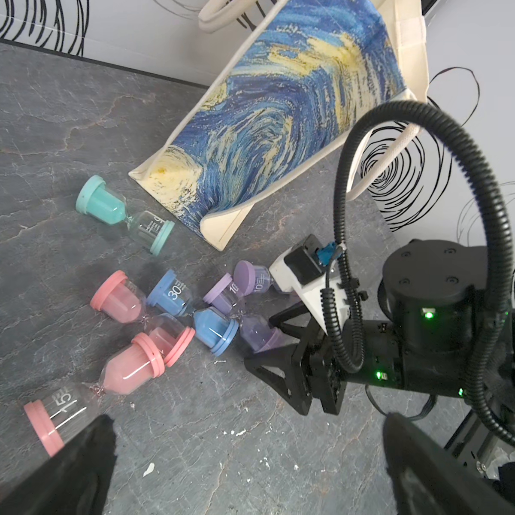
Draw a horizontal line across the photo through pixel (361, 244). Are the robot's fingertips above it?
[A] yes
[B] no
[B]
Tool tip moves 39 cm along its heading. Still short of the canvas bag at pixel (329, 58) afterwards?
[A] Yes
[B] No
[B]
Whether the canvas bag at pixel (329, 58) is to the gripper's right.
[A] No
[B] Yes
[B]
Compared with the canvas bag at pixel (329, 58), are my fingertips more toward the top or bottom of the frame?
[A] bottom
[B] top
[A]
